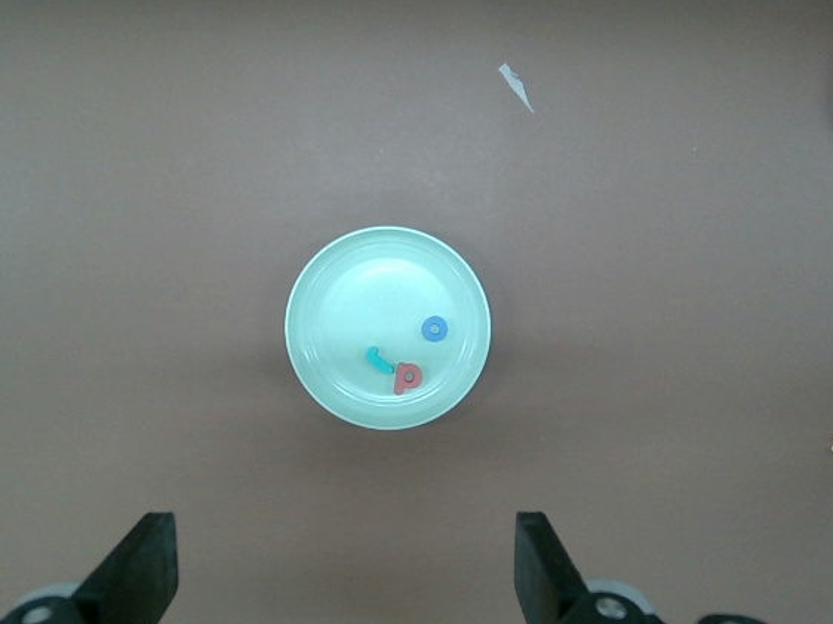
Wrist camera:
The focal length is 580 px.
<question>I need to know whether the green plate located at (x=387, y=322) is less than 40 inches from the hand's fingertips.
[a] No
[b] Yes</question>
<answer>[b] Yes</answer>
